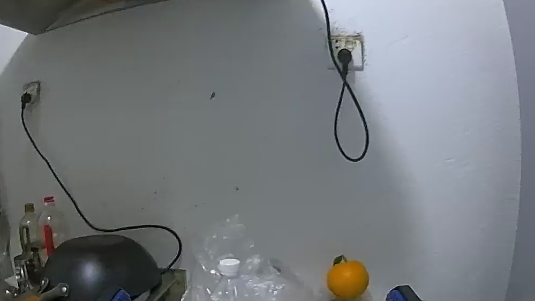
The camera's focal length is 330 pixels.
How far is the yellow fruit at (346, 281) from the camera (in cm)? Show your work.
Real size ≈ 8.9 cm
Edge pixels: (342, 299), (353, 260)
Apparent size = √((353 - 342)² + (299 - 260)²) = 41 px
Depth = focal length · real size / apparent size = 330 · 8.9 / 41 = 71.6 cm
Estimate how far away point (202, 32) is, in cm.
79.3
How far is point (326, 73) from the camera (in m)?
0.753
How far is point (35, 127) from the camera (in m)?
0.915
